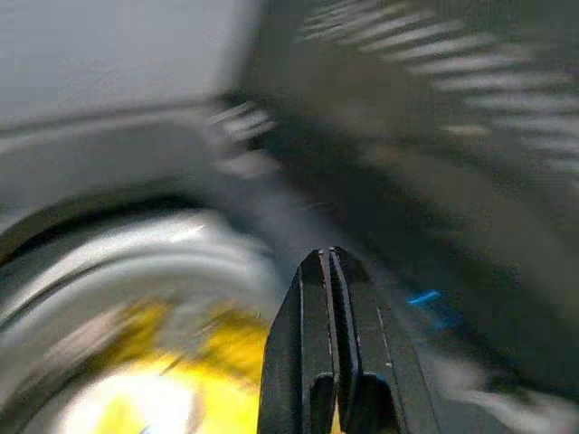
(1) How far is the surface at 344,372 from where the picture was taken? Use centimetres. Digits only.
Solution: 7.4
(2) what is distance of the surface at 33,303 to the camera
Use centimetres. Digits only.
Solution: 35.8
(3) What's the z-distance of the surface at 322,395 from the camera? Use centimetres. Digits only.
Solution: 6.6
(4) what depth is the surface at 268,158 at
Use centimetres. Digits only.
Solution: 36.5
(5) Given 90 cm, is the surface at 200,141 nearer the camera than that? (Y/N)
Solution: Y
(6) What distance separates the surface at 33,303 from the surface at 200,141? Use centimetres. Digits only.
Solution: 22.9
